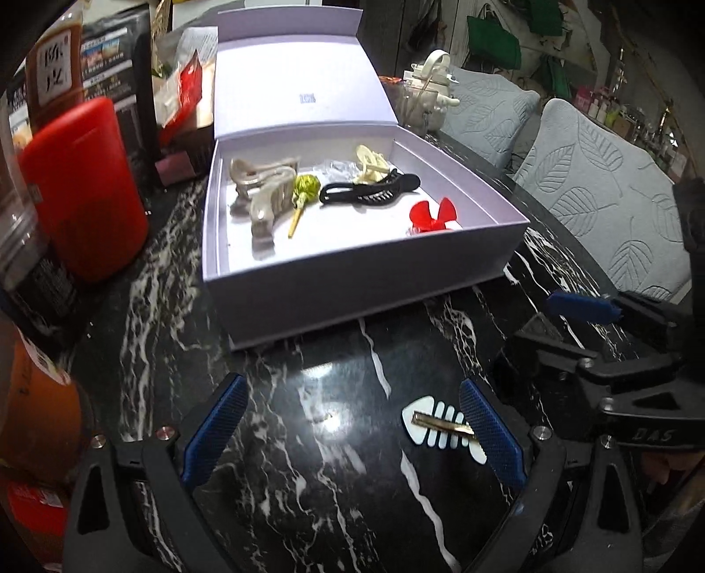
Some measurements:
Input: Which one is more in the foreground, the spot at pixel <375, 410> or the spot at pixel <538, 183>?
Output: the spot at pixel <375, 410>
Input: The spot at pixel <389, 203> — depth?
Output: about 0.257 m
Input: I'm trying to tell which is farther from the camera, the spot at pixel <255, 134> or the spot at pixel <142, 231>.
Output: the spot at pixel <255, 134>
